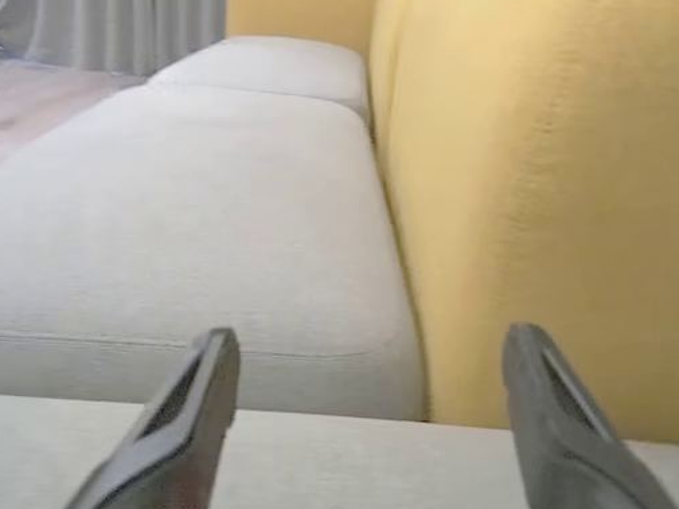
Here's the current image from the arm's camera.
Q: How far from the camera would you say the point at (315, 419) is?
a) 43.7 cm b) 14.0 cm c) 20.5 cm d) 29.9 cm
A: a)
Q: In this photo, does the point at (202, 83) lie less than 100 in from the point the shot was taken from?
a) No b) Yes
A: b)
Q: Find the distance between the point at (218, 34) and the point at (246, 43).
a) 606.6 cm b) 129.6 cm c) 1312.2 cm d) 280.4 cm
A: b)
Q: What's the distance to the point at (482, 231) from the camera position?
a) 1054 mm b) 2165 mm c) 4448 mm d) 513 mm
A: d)
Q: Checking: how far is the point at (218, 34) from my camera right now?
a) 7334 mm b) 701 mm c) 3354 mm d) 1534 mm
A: c)
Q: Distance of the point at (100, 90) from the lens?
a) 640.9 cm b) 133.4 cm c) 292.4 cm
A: c)
